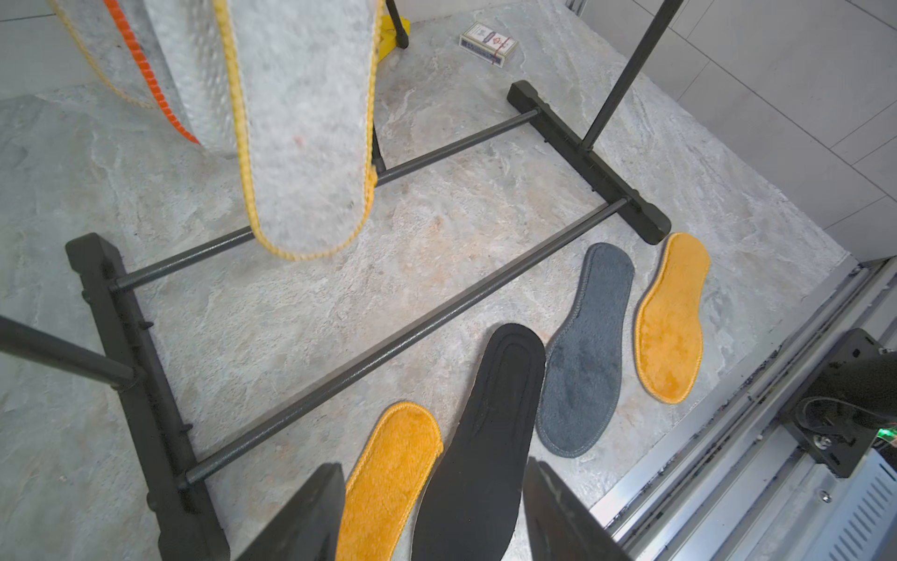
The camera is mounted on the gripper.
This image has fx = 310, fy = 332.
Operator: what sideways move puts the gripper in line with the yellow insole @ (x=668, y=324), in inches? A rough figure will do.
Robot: right by 11 inches
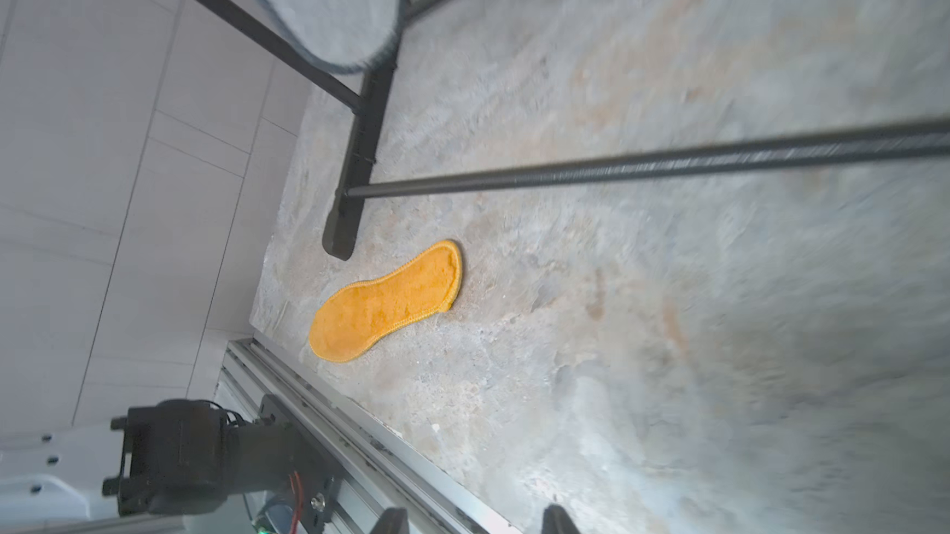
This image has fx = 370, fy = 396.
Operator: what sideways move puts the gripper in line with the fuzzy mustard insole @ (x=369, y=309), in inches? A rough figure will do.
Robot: left by 4 inches
